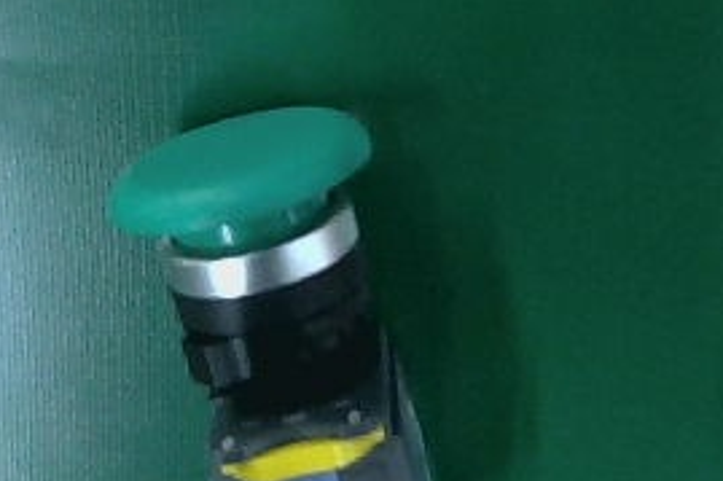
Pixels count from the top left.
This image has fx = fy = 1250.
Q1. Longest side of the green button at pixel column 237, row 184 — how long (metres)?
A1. 0.039 meters.

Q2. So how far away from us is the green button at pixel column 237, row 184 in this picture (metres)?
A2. 0.175 meters.

